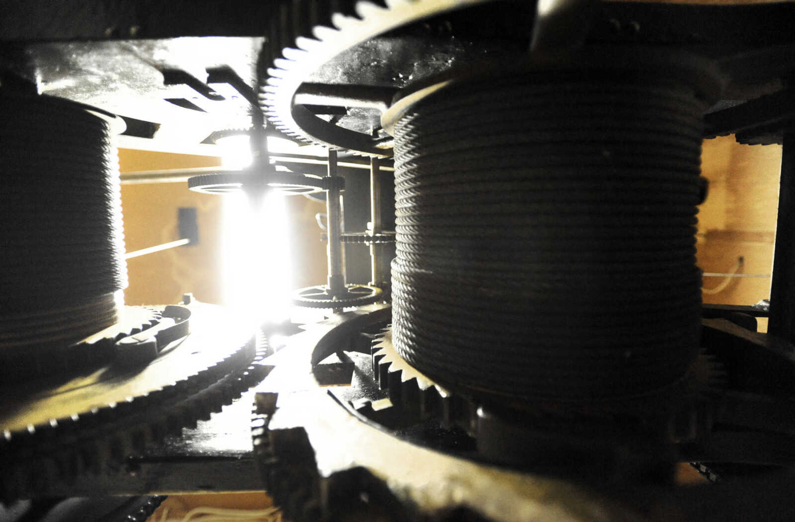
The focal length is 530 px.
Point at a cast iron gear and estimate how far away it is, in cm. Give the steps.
Pixel: (256, 180)
Edges: (188, 182), (326, 183)
Size in pixels = sqrt((326 - 188)^2 + (183 - 182)^2) = 138 px
Physical size: about 17.8 cm
Distance = focal length * physical size / size in pixels = 530 * 17.8 / 138 = 68.4 cm
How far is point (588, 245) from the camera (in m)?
0.39
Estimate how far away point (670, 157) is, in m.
0.40
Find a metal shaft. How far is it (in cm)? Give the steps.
Pixel: (334, 230)
Edges: (331, 149), (337, 294)
Size in pixels = sqrt((337 - 331)^2 + (294 - 149)^2) = 145 px
Physical size: about 25.8 cm
Distance = focal length * physical size / size in pixels = 530 * 25.8 / 145 = 94.3 cm
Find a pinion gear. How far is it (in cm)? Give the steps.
Pixel: (338, 300)
Edges: (293, 299), (382, 293)
Size in pixels = sqrt((382 - 293)^2 + (299 - 293)^2) = 89 px
Physical size: about 16.2 cm
Distance = focal length * physical size / size in pixels = 530 * 16.2 / 89 = 96.5 cm
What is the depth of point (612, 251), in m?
0.39
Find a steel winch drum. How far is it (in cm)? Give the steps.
Pixel: (552, 231)
Edges: (497, 393), (604, 62)
Size in pixels = sqrt((604 - 497)^2 + (393 - 62)^2) = 348 px
Physical size: about 26.2 cm
Distance = focal length * physical size / size in pixels = 530 * 26.2 / 348 = 39.9 cm
